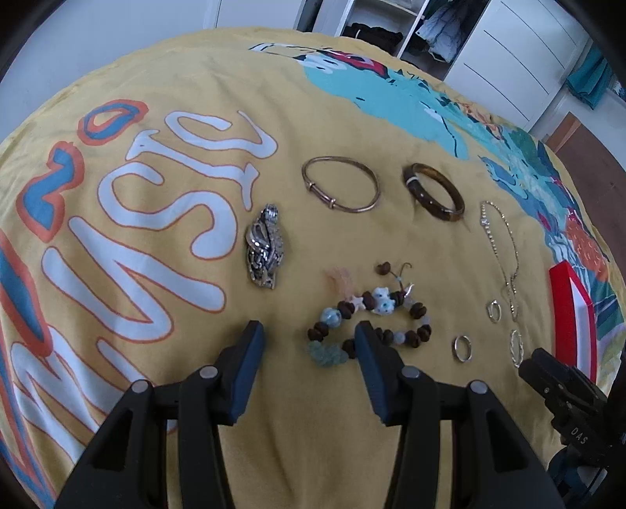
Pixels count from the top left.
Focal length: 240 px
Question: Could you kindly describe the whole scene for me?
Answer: Several pieces of jewellery, including bangles, a beaded bracelet, rings and a chain, are spread out on a yellow cloth with colourful printed artwork and lettering. Black gripper jaws reach in from the bottom, and a red and white item sits on the right. Behind the cloth there are white furniture and some hanging or stored clothes.

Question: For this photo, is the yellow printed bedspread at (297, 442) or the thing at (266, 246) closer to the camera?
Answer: The yellow printed bedspread.

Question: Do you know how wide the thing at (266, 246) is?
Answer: About 2.1cm.

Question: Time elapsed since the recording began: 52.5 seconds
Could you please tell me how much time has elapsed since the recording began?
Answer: 52.5 seconds

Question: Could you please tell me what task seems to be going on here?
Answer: A gripper appears to be handling or sorting pieces of jewellery laid out on a printed cloth.

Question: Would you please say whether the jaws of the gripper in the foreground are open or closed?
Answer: The gripper jaws are open, with a gap between them.

